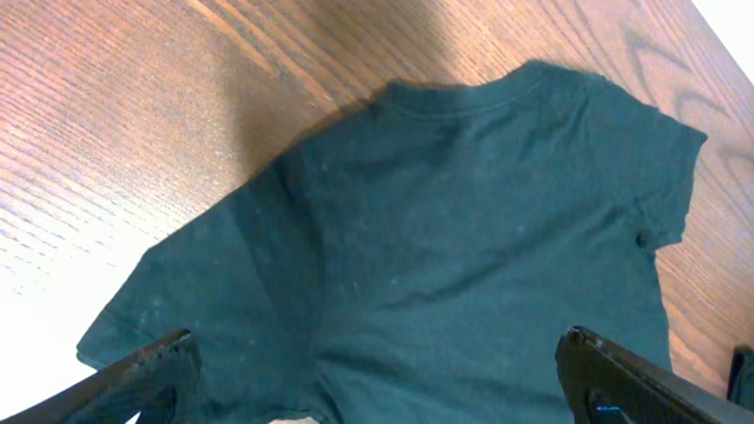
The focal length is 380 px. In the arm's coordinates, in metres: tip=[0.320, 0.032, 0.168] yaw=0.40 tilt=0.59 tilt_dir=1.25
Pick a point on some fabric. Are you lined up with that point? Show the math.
Fabric: at (381, 282)
Spot straight below the gripper: (272, 255)
Gap right in the picture ≈ 0.080 m
Gap up in the picture ≈ -0.023 m
Picture right, in the arm's axes = (cos(yaw), sin(yaw)) = (cos(0.40), sin(0.40)) = (0.921, 0.389)
Picture up, in the arm's axes = (-sin(yaw), cos(yaw)) = (-0.389, 0.921)
Move = gap right × picture right + gap up × picture up = 0.080 × (0.921, 0.389) + (-0.023) × (-0.389, 0.921) = (0.083, 0.010) m
Goal = tip + move = (0.320, 0.032) + (0.083, 0.010) = (0.403, 0.042) m
Length of the move = √(0.083² + 0.010²) = 0.084 m
Lined up (within 0.02 m)? 0.084 ≥ 0.02, so no
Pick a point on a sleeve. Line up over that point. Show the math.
Sleeve: at (645, 146)
Spot straight below the gripper: (272, 255)
Gap right in the picture ≈ 0.384 m
Gap up in the picture ≈ 0.098 m
Picture right, in the arm's axes = (cos(yaw), sin(yaw)) = (cos(0.40), sin(0.40)) = (0.921, 0.389)
Picture up, in the arm's axes = (-sin(yaw), cos(yaw)) = (-0.389, 0.921)
Move = gap right × picture right + gap up × picture up = 0.384 × (0.921, 0.389) + 0.098 × (-0.389, 0.921) = (0.316, 0.240) m
Goal = tip + move = (0.320, 0.032) + (0.316, 0.240) = (0.636, 0.272) m
Length of the move = √(0.316² + 0.240²) = 0.397 m
Already lined up (within 0.02 m)? 0.397 ≥ 0.02, so no
